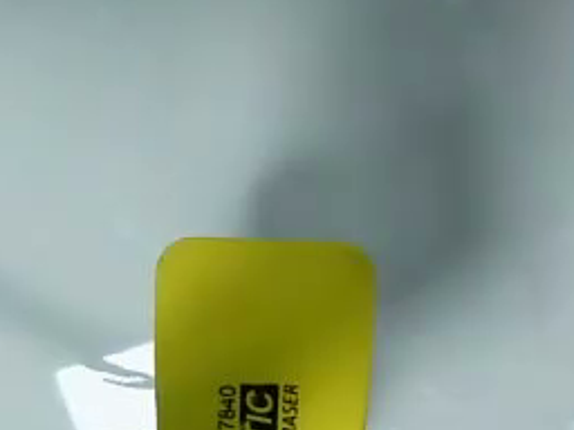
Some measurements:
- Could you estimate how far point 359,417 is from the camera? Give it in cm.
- 9.1 centimetres or so.
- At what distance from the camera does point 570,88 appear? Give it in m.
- About 0.194 metres from the camera.
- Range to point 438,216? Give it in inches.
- Somewhere near 7.3 inches.
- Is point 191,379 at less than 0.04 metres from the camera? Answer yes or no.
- no
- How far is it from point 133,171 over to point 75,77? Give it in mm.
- Roughly 50 millimetres.
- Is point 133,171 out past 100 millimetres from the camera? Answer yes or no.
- yes
